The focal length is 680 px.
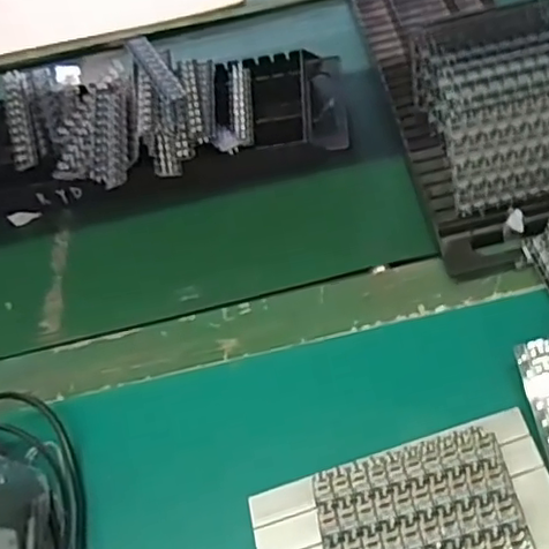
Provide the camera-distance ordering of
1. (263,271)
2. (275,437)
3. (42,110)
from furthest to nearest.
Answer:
(42,110), (263,271), (275,437)

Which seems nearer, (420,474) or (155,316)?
(420,474)

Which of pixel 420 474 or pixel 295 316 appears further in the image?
pixel 295 316

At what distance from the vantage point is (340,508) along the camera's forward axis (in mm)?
390

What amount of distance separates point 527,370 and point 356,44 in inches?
16.24

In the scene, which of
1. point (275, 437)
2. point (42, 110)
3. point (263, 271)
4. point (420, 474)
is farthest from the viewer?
point (42, 110)

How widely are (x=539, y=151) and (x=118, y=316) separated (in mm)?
350

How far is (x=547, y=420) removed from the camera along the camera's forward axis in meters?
0.398

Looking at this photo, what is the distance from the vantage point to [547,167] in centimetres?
48.6

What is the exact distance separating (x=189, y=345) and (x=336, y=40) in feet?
1.199

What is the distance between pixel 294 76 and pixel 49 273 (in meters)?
0.280

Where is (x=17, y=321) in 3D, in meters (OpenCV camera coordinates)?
(-0.196, 0.038, 0.590)

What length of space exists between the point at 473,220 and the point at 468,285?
0.049 m

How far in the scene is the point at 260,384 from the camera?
496 millimetres

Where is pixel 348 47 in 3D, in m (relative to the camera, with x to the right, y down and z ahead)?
(0.079, -0.228, 0.688)

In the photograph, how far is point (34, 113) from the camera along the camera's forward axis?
69.9 cm

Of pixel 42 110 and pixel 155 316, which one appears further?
pixel 42 110

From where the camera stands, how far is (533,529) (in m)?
0.373

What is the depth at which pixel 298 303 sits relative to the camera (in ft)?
1.712

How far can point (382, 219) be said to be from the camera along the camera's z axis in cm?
56.5

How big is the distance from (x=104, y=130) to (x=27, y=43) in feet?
0.962

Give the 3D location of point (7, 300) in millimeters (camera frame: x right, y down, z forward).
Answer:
(-210, 22, 608)

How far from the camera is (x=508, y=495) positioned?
14.49 inches
